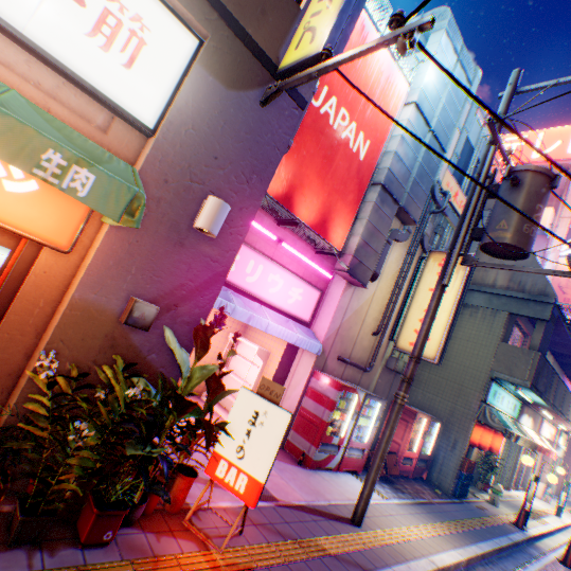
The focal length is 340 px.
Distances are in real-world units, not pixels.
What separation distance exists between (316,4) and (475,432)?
13.4 metres

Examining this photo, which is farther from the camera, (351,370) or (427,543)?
(351,370)

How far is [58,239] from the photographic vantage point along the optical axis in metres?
3.42

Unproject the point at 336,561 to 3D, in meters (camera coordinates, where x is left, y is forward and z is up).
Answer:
(-0.69, 4.91, -3.83)

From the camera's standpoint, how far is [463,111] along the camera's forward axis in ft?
35.9

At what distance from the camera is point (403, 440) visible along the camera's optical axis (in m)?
11.0

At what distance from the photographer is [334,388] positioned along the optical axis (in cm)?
829

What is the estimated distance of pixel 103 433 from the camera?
3173 mm

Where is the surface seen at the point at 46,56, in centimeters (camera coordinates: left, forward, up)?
(225, 298, 215)

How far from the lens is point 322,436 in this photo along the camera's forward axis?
8.08 m

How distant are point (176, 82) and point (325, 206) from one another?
4.62 m

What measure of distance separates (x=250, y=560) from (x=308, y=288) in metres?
5.82

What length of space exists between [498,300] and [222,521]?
12.3m

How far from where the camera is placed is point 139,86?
354 cm

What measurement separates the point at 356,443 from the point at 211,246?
7.16 meters

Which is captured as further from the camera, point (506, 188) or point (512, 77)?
point (512, 77)

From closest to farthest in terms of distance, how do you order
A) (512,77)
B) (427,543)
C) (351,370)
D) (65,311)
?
(65,311) < (427,543) < (512,77) < (351,370)

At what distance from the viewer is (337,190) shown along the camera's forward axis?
7.99m

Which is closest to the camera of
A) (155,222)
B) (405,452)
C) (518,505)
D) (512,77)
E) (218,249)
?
(155,222)

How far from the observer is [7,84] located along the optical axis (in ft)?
9.73

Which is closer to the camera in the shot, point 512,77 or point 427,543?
point 427,543

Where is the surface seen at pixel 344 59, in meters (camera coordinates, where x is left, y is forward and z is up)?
(-0.61, 3.44, 2.33)

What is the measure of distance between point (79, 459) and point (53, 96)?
362 centimetres
